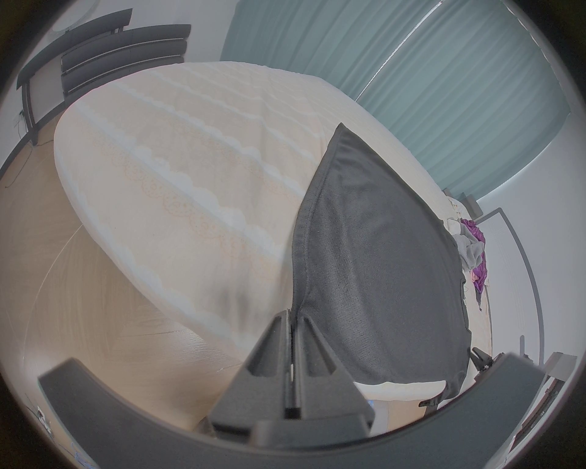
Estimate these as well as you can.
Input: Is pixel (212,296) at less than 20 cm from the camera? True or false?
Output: True
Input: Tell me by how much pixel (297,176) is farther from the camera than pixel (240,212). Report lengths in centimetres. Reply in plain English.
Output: Looks like 5.3 cm.
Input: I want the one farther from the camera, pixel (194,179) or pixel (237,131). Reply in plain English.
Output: pixel (237,131)
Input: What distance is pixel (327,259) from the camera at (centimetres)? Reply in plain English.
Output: Depth: 13.9 cm.
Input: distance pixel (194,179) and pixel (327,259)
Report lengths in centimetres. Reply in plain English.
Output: Straight line: 13.7 cm.
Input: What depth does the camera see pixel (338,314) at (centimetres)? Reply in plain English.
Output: It's about 12.0 cm away.
